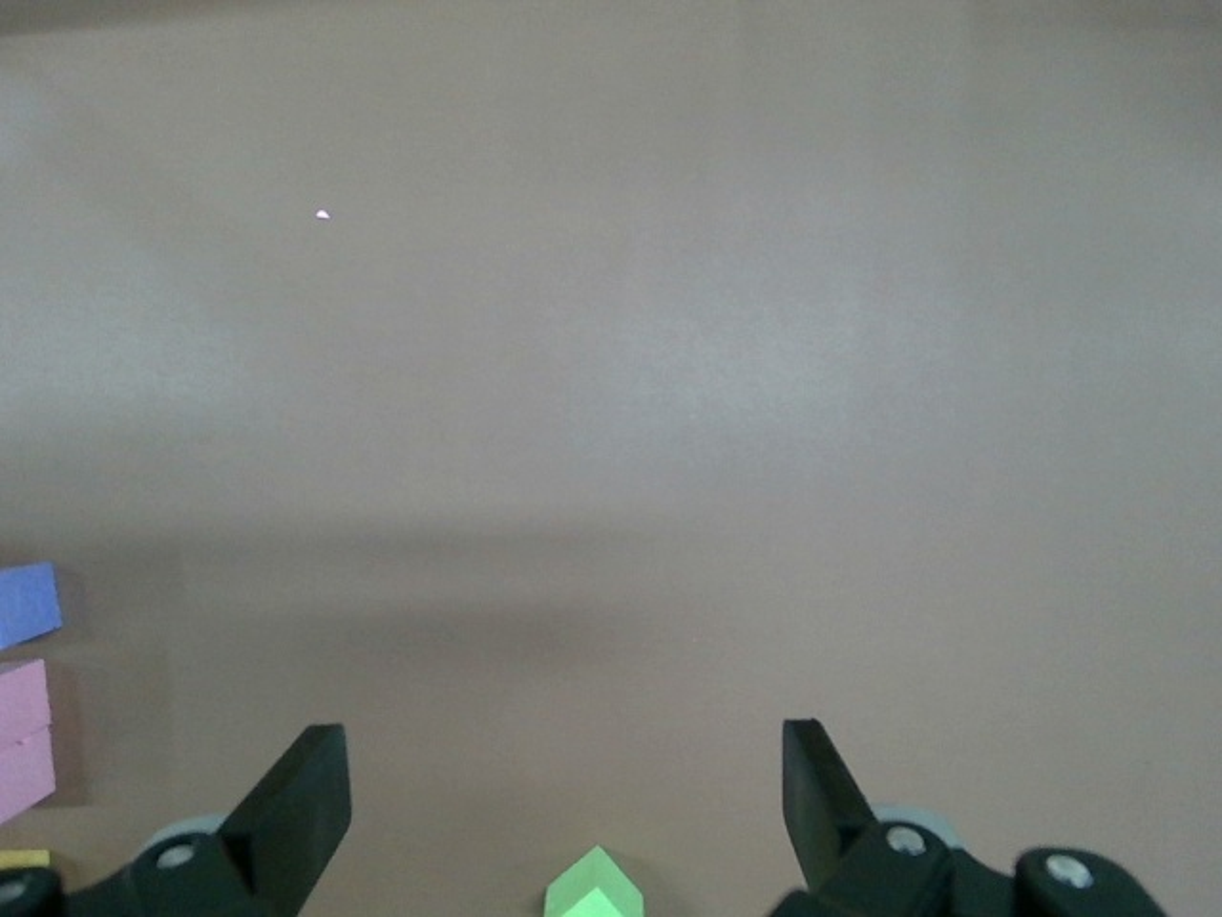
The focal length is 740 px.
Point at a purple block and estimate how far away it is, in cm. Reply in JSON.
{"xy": [27, 587], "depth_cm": 62.2}
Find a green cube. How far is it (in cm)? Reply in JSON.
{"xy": [592, 889], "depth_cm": 59.8}
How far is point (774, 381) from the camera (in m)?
0.622
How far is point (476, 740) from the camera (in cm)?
64.4
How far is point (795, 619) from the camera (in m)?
0.631
